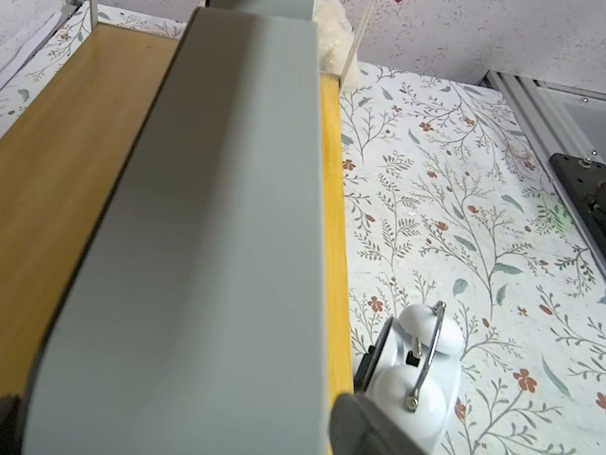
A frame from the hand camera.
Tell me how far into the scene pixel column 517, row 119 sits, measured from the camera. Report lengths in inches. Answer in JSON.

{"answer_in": 27.5}

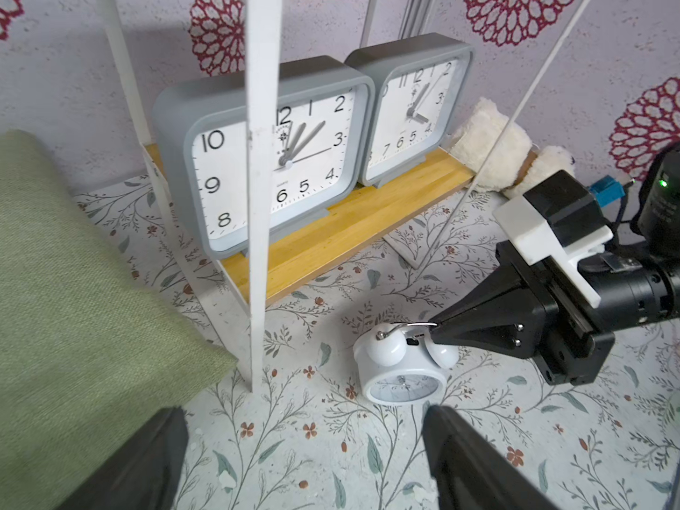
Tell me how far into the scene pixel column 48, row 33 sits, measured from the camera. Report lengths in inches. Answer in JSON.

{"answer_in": 13.0}

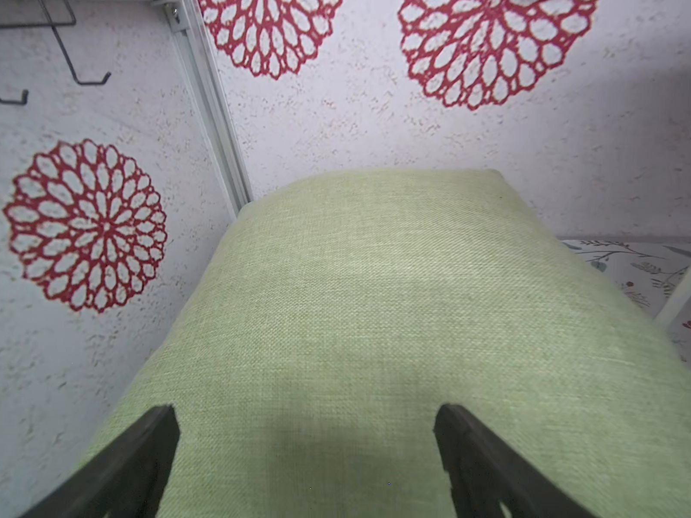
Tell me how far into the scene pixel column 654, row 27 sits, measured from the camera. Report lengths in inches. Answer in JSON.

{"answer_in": 13.3}

